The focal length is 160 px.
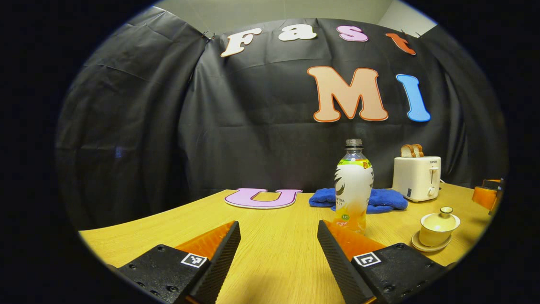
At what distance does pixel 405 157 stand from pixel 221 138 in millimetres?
903

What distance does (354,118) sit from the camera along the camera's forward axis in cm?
62.2

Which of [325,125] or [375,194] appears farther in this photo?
[325,125]

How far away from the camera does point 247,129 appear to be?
783 millimetres

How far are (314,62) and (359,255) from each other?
0.907 metres

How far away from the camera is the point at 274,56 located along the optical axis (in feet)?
2.475

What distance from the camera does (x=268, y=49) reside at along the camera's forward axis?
2.529 ft

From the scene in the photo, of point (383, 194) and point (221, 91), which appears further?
point (221, 91)

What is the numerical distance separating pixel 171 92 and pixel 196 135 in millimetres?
396

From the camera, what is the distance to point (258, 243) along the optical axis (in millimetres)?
249

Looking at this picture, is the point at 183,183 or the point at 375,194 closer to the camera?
the point at 375,194

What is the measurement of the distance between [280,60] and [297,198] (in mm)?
834

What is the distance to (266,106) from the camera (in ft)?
2.476

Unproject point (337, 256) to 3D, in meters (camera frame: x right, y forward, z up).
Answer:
(0.043, 0.071, -0.079)

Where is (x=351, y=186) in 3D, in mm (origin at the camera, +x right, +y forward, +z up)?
(123, 205, -59)

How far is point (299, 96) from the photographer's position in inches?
27.72

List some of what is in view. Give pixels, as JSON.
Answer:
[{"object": "table", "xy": [270, 230]}]

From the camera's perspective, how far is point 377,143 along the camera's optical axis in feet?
1.932
